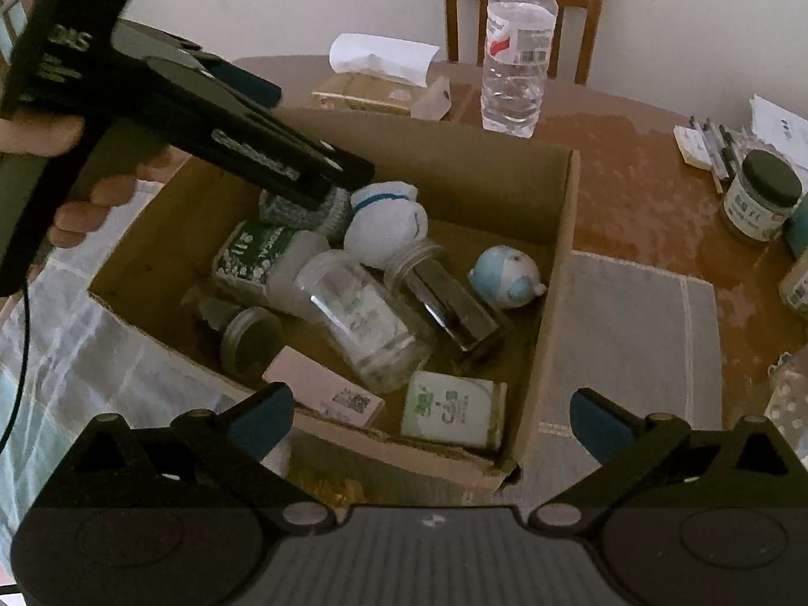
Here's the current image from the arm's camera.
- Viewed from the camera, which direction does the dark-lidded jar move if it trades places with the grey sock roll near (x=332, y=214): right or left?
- Left.
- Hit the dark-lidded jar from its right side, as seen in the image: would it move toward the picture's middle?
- Yes.
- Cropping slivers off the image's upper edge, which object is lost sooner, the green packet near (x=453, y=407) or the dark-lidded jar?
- The dark-lidded jar.
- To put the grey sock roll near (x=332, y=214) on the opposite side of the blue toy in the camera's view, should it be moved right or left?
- Right.
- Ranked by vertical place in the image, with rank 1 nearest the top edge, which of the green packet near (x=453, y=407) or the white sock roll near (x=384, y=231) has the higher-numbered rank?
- The green packet.
